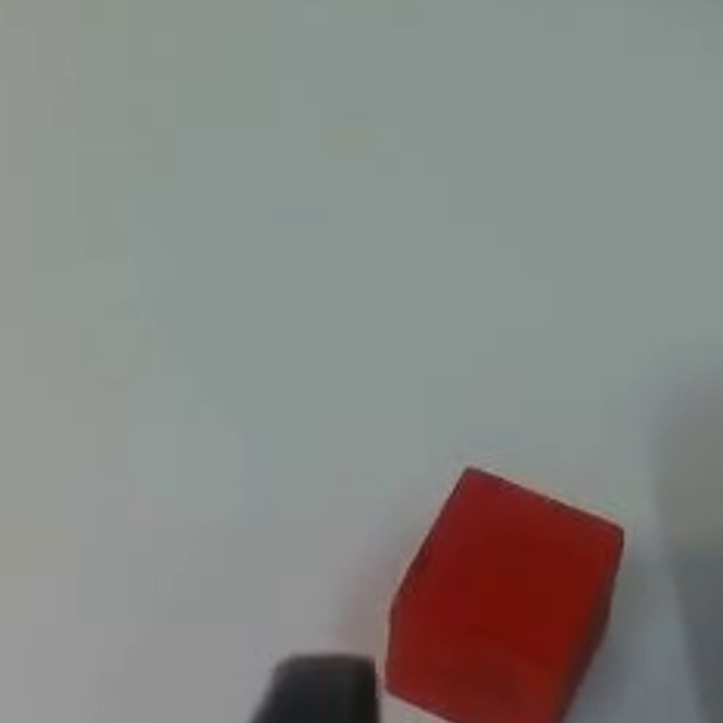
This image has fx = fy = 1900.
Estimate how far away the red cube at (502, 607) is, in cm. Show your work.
Actual span ≈ 6.5 cm
Opposite edges: (453, 718), (550, 500)
Apparent span = √((550 - 453)² + (718 - 500)²) = 239 px
Depth = focal length × actual span / apparent span = 1900 × 6.5 / 239 = 51.7 cm
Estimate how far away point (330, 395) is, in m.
0.603
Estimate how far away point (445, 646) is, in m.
0.497
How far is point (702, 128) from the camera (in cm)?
70.2
